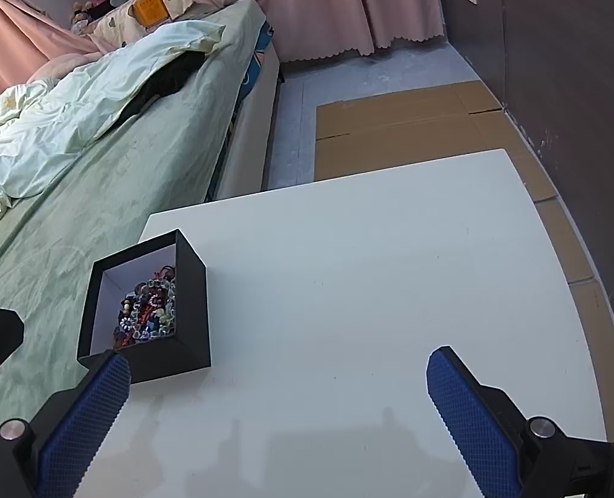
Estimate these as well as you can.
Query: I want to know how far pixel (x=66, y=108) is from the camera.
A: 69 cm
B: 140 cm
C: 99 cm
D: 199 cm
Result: C
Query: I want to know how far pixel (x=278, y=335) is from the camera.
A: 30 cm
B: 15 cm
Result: A
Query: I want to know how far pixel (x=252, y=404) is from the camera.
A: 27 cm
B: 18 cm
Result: A
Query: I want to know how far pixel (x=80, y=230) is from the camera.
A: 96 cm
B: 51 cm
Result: B
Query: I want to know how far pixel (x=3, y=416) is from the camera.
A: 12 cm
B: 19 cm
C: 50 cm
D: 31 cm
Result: D
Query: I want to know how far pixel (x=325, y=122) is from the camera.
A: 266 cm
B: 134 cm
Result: B
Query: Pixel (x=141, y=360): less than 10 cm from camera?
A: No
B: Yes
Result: A
